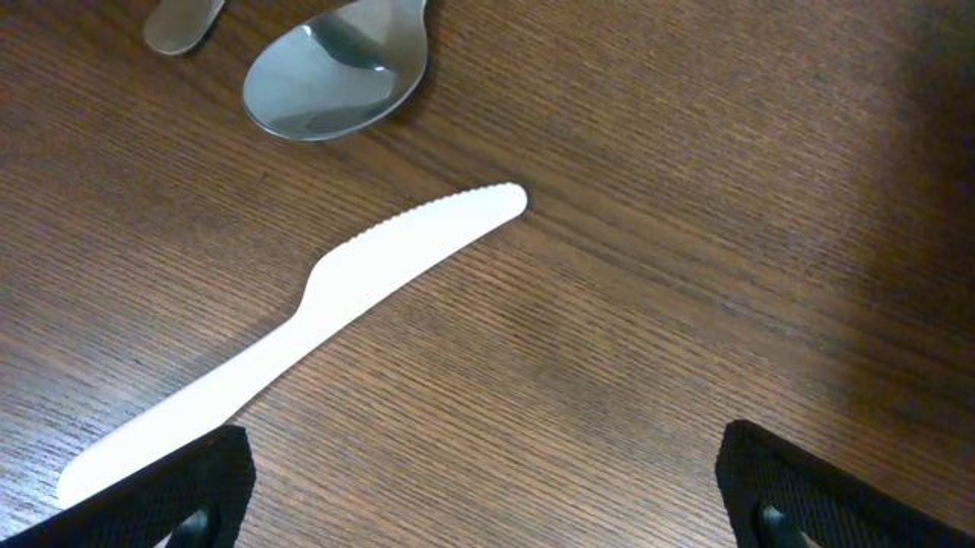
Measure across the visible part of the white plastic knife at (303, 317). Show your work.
Real size: about 17.2 cm
Edges: (58, 491), (491, 186)
Apparent size = sqrt((491 - 58)^2 + (491 - 186)^2) = 530 px
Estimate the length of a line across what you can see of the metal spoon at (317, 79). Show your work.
Real size: about 5.9 cm
Edges: (246, 105), (425, 40)
Apparent size = sqrt((425 - 246)^2 + (105 - 40)^2) = 190 px
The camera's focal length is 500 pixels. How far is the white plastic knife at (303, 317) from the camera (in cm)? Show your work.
Depth = focal length * real size / apparent size = 500 * 17.2 / 530 = 16.2 cm
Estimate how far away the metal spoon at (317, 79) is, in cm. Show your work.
Depth = focal length * real size / apparent size = 500 * 5.9 / 190 = 15.5 cm
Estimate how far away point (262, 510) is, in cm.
15.8
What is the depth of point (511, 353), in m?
0.16
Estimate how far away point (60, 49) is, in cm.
16.9
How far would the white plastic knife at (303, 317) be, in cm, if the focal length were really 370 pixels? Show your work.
Depth = focal length * real size / apparent size = 370 * 17.2 / 530 = 12.0 cm
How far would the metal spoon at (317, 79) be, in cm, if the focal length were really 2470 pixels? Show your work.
Depth = focal length * real size / apparent size = 2470 * 5.9 / 190 = 76.7 cm
